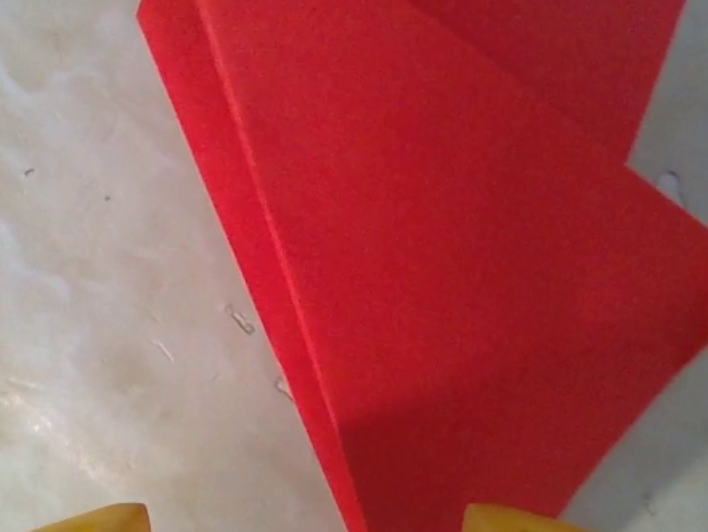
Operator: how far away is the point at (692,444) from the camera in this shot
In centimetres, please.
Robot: 12.3 cm
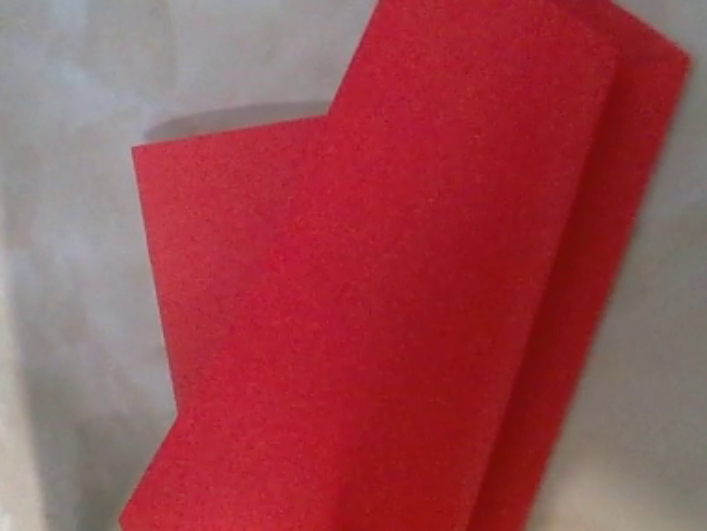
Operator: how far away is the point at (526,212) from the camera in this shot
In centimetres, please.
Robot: 7.3 cm
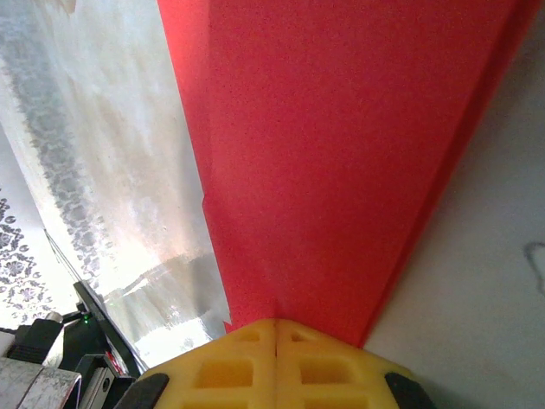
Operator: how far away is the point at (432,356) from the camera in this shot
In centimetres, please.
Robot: 5.8 cm
